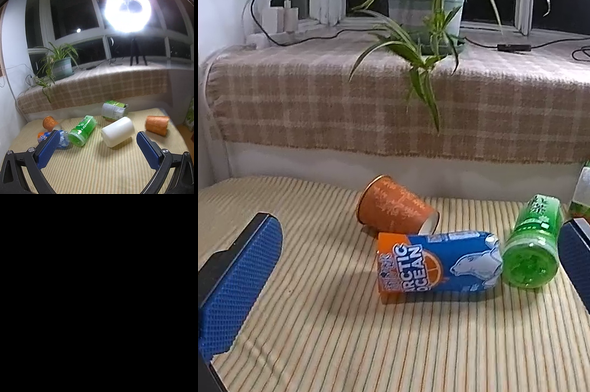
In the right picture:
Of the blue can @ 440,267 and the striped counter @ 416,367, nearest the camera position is the striped counter.
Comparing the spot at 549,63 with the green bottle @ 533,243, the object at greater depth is the spot at 549,63.
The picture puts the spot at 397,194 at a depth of 40.2 cm.
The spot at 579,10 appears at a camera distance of 96.0 cm.
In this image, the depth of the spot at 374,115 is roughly 46.0 cm.
